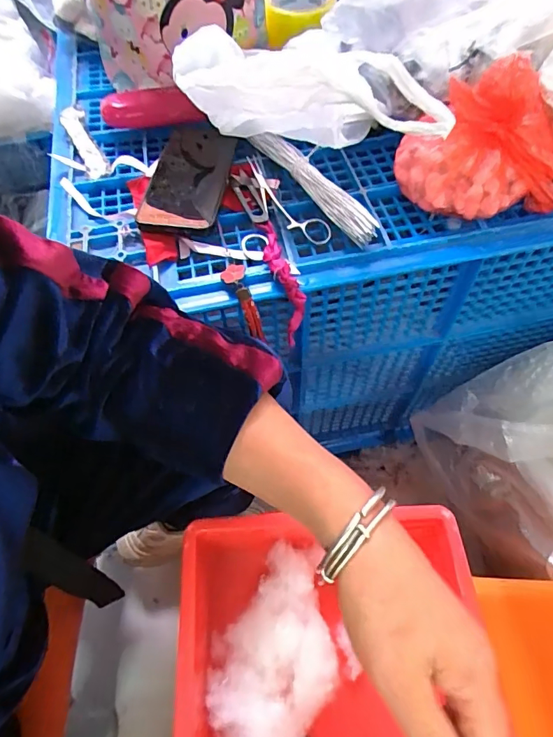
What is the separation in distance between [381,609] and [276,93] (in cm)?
38.6

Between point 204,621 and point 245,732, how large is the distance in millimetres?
95

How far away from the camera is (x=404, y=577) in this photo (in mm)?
245

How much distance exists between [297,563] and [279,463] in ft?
0.654

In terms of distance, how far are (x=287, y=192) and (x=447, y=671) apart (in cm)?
42.9

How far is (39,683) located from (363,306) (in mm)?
545

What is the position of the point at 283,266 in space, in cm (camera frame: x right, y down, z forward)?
(0.6, -9.1, 40.2)

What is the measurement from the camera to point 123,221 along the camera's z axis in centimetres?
45.1

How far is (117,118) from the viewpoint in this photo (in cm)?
50.0

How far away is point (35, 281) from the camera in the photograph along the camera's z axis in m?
0.259

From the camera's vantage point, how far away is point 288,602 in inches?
16.61

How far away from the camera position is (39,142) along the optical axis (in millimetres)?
795

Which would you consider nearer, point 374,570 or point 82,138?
point 374,570

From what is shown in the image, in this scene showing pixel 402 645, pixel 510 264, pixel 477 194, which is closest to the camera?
pixel 402 645

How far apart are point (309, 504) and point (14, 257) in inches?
8.68

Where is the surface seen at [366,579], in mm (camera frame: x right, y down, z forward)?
(46, 109, 240)

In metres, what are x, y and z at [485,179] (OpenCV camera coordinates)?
(0.187, -0.170, 0.410)

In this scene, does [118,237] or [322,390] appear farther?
[322,390]

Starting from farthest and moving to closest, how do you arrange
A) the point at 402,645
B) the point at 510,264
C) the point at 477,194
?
the point at 510,264 → the point at 477,194 → the point at 402,645

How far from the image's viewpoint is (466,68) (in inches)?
16.70

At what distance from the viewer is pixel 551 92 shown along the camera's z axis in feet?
1.349

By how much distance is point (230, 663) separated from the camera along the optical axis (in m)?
0.400

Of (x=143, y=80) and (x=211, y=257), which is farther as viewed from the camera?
(x=143, y=80)
